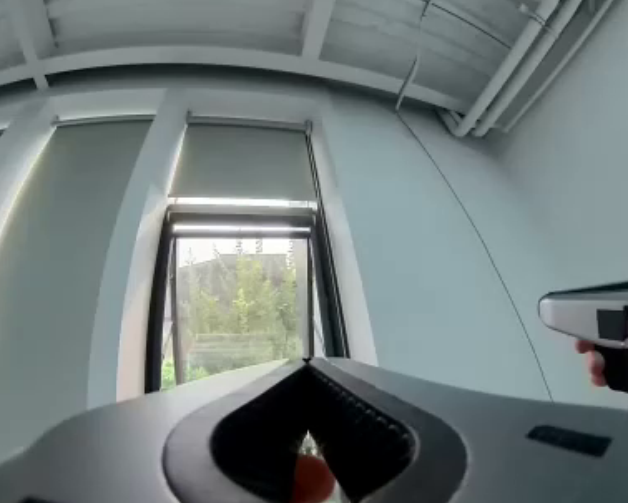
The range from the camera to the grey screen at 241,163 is 1235 millimeters.
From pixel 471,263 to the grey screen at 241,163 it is 1222 millimeters.
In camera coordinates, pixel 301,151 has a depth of 1383 millimeters.
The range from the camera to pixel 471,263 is 1027 millimeters.
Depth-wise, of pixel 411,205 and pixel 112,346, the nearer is pixel 112,346.
